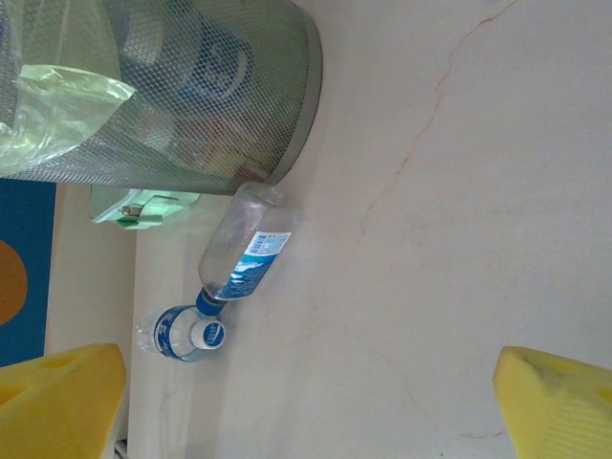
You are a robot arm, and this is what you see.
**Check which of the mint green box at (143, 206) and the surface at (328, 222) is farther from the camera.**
the mint green box at (143, 206)

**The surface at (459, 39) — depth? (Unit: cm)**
24.6 centimeters

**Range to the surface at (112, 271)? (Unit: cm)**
72.3 centimeters

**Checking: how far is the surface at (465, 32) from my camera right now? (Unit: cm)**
24.3 centimeters

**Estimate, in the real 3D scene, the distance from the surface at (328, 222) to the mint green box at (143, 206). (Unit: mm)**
303 millimeters

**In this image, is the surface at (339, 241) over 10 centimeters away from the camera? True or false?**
true

